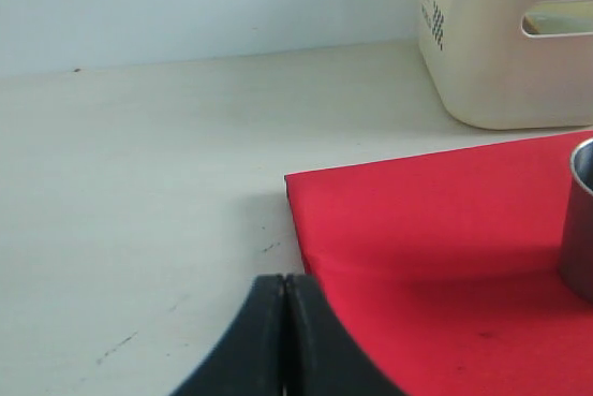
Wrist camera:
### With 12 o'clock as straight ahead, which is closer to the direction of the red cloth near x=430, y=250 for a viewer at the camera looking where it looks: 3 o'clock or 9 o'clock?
3 o'clock

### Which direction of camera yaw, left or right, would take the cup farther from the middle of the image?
Left

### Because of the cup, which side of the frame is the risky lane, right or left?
Right

